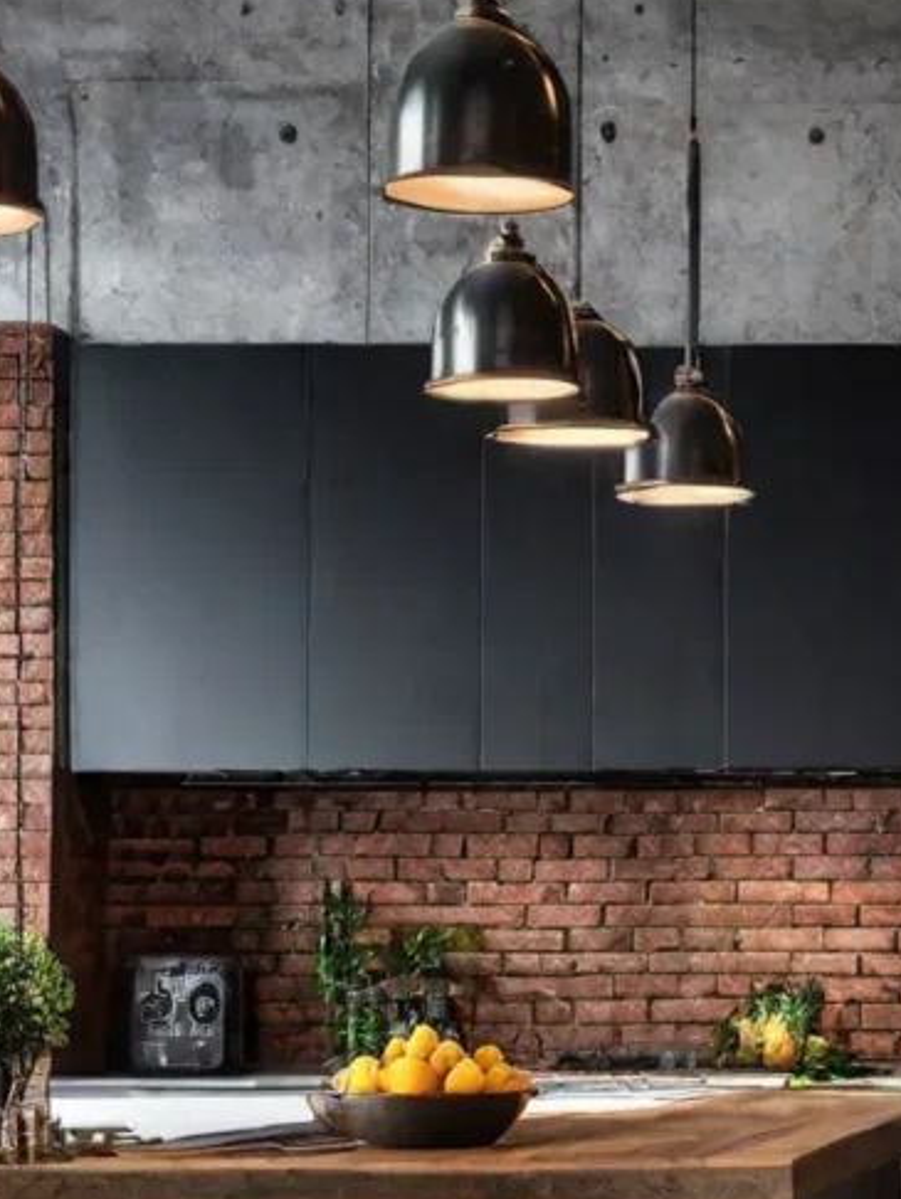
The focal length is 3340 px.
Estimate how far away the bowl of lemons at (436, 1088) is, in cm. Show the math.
Edges: (342, 1067), (515, 1124)
True span ≈ 30.3 cm
Apparent span = √((515 − 342)² + (1124 − 1067)²) = 182 px
Distance from the camera = focal length × true span / apparent span = 3340 × 30.3 / 182 = 556.1 cm
